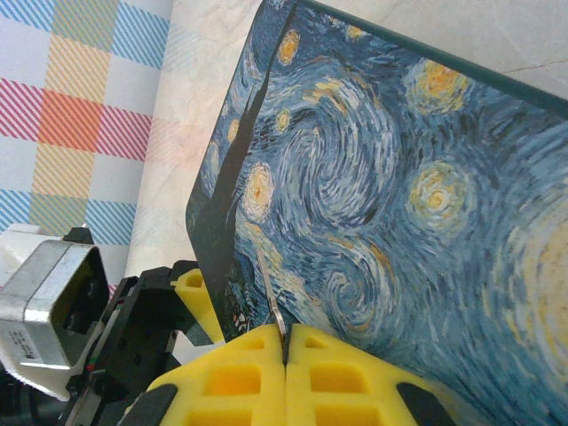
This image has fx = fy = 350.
The estimated depth of the point at <207, 137> from the camera is 15.3 in.
Along the camera's viewing axis, the lid @ <399, 196> is 3.2 in out.
The vector from the point at <493, 298> to the lid @ <399, 196> has a length of 1.1 in.
The camera is separated from the key @ <271, 297> by 4.5 in.
The depth of the point at <321, 118> minus the depth of the point at <493, 298> comes out to 1.6 in.
As for the point at <396, 369> and the point at <210, 326>, the farther away is the point at <210, 326>.
